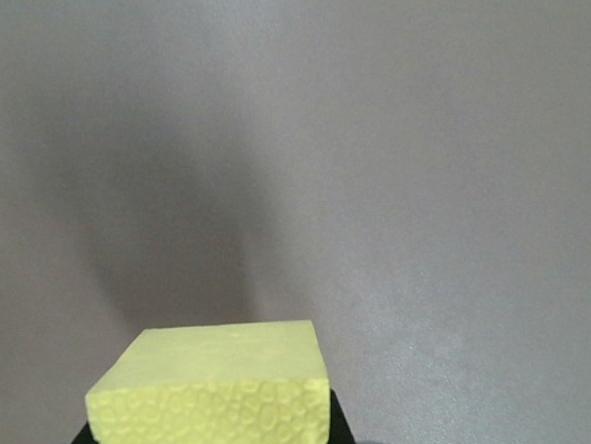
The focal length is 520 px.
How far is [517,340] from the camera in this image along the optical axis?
0.278 meters

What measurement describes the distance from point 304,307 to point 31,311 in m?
0.149

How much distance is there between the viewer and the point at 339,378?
27.6cm

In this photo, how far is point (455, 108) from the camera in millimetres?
283

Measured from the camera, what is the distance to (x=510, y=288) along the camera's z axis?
0.279m

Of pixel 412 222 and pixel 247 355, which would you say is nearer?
pixel 247 355

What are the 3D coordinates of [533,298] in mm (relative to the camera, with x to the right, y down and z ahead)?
(123, 40, 279)

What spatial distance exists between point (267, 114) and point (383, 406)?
0.545ft

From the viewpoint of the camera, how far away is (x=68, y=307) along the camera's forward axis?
27.6 cm

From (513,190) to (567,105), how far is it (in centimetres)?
5.3

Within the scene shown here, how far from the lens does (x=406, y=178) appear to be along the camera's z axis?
0.281 meters

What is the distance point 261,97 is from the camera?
0.925 feet

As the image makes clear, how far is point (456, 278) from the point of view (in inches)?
10.98

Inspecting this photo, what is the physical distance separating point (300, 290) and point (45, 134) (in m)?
0.165

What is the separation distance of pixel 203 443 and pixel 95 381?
0.179 meters

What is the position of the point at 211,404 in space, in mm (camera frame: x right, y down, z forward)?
(-20, 43, 122)

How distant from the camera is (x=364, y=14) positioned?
28.5 cm

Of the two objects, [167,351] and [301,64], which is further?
[301,64]

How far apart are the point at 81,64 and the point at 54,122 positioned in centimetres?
3.6

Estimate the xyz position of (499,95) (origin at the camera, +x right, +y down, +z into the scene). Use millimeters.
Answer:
(108, -67, 284)
